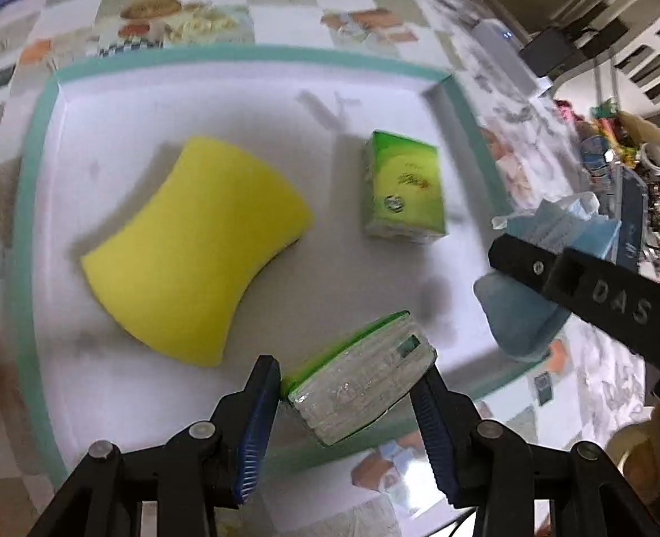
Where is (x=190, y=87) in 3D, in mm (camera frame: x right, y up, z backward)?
(-91, 117, -191)

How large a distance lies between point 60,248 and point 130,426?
98 millimetres

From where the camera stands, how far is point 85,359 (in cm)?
13.6

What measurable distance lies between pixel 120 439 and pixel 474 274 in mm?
235

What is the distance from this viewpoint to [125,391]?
0.456 feet

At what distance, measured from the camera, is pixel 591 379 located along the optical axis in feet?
0.821

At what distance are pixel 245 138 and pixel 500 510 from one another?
20.8 cm

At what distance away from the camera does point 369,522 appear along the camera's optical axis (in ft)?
0.523

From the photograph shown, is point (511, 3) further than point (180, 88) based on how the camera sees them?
Yes

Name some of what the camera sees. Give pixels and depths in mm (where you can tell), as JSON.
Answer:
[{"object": "tissue pack", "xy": [363, 385], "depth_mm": 98}, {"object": "sponge", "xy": [196, 249], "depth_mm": 139}, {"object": "tray", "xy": [32, 181]}]

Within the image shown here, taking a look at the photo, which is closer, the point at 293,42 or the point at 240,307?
the point at 240,307

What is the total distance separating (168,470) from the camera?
0.062 meters

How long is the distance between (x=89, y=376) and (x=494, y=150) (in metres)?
0.339

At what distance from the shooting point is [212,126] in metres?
0.189

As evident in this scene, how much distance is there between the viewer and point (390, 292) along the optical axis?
19.9 cm

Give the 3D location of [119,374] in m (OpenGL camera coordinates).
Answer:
(-0.102, -0.050, -0.140)

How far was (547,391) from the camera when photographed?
0.742ft

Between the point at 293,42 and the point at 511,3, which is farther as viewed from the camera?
the point at 511,3
